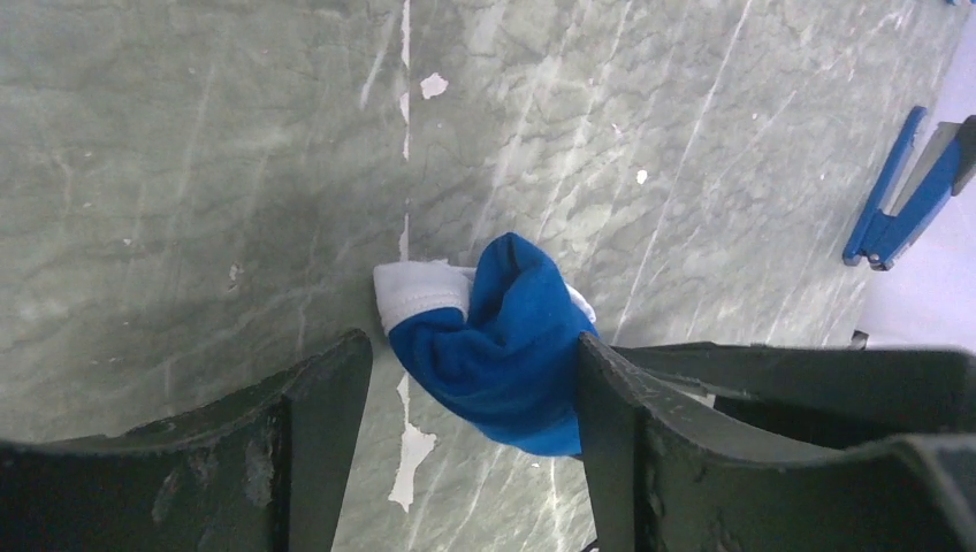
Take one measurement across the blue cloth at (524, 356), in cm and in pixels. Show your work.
Physical size ~ 4.6 cm
Endpoints: (458, 414), (580, 309)
Apparent size = sqrt((580 - 458)**2 + (414 - 309)**2) = 161 px
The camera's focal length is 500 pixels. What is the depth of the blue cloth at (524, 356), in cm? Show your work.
Distance from the camera = focal length * physical size / apparent size = 500 * 4.6 / 161 = 14.3 cm
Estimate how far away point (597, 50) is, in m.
0.176
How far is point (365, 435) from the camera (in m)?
0.165
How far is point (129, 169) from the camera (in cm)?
10.3
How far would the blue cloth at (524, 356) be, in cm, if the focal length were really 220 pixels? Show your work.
Distance from the camera = focal length * physical size / apparent size = 220 * 4.6 / 161 = 6.3 cm
